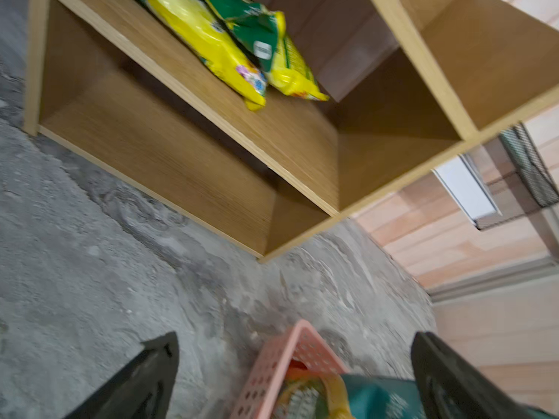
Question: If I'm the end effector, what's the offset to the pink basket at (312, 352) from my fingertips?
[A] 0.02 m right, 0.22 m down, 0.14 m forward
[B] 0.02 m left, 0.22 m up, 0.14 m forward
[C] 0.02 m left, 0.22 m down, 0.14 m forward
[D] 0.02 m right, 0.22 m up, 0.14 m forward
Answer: A

